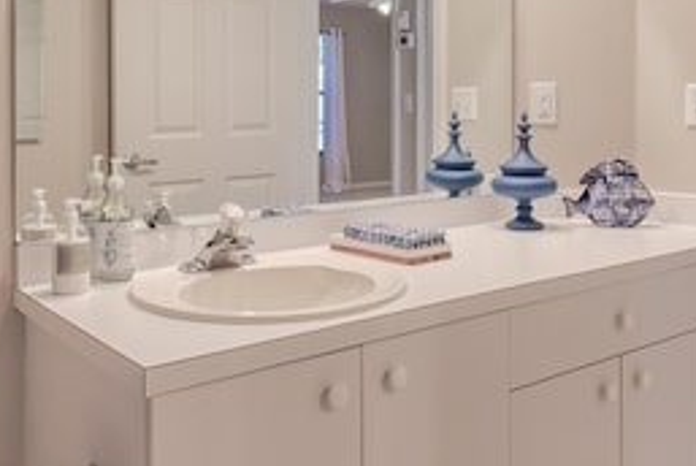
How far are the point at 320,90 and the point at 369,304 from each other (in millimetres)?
725

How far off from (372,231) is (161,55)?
60cm

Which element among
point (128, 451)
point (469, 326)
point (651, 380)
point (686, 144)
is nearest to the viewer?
point (128, 451)

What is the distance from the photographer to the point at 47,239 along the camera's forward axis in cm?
144

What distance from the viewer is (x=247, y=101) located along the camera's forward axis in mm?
1752

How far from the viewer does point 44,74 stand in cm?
144

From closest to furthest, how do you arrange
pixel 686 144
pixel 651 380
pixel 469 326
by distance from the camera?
pixel 469 326 < pixel 651 380 < pixel 686 144

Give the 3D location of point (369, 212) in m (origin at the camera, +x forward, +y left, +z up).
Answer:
(2.01, -0.05, 0.06)

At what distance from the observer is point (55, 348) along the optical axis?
4.46 feet

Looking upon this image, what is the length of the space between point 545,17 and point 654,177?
0.54 meters

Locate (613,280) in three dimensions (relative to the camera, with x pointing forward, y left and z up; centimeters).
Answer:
(167, -54, -9)

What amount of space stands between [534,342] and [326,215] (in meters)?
0.60

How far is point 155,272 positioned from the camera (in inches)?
63.2

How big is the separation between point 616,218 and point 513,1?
0.68 m

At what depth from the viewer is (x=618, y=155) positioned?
2301 millimetres

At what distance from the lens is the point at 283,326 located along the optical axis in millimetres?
1228

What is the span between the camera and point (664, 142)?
2.23 meters

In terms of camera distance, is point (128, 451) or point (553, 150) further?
point (553, 150)

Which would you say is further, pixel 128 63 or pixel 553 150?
pixel 553 150

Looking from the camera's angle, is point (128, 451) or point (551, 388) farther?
point (551, 388)

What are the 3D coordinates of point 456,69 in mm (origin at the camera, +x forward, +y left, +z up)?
(2180, -300, 464)

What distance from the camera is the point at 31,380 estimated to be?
4.81ft

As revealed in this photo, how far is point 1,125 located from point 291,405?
0.72 m
